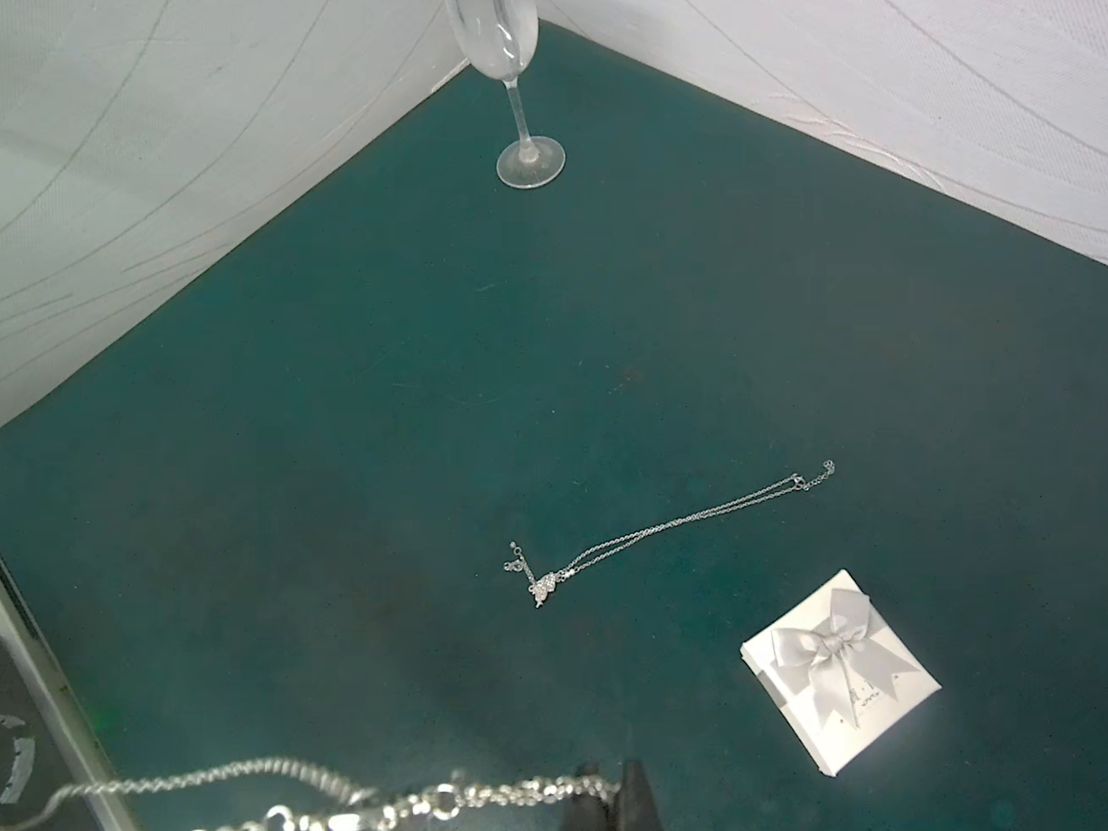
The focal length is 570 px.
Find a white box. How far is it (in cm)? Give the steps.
Location: (840, 674)
Endpoints: (783, 714), (890, 628)
Apparent size = sqrt((890 - 783)^2 + (714 - 628)^2) = 137 px
Actual size ≈ 7.5 cm
Distance = focal length * actual size / apparent size = 570 * 7.5 / 137 = 31.2 cm
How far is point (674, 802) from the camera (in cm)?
32.6
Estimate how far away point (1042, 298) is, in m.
0.448
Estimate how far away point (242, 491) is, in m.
0.448
